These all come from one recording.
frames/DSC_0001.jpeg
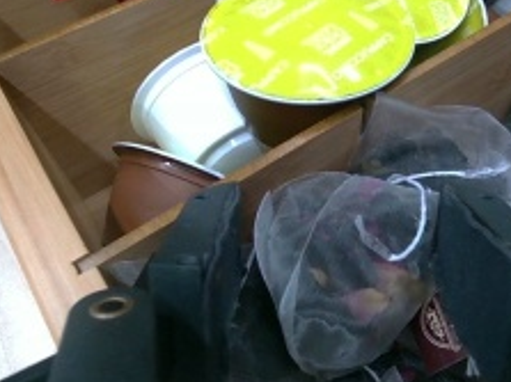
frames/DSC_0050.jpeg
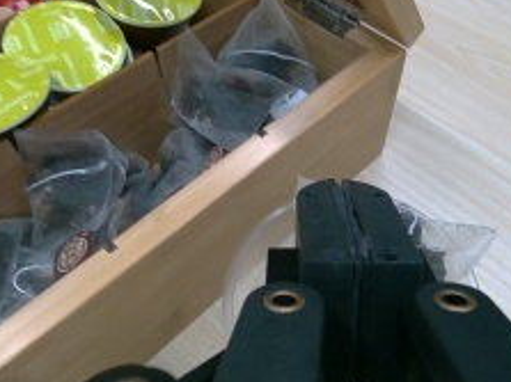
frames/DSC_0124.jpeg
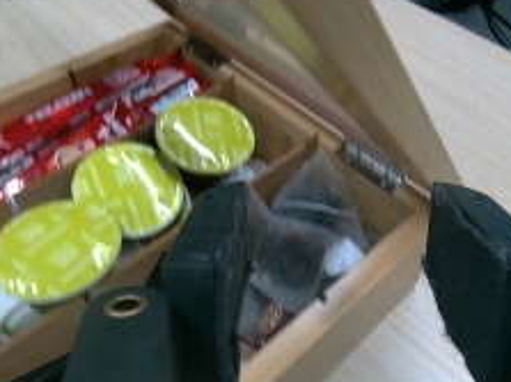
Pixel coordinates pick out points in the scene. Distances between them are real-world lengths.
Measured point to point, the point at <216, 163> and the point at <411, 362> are 15 centimeters apart.
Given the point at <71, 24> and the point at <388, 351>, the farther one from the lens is the point at <71, 24>.
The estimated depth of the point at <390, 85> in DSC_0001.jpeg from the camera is 12 centimeters.
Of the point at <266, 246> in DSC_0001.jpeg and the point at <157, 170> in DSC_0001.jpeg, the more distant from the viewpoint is the point at <157, 170> in DSC_0001.jpeg.
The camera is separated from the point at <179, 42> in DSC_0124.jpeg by 33 centimeters.
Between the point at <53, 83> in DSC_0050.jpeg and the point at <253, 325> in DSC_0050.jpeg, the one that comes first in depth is the point at <253, 325> in DSC_0050.jpeg.
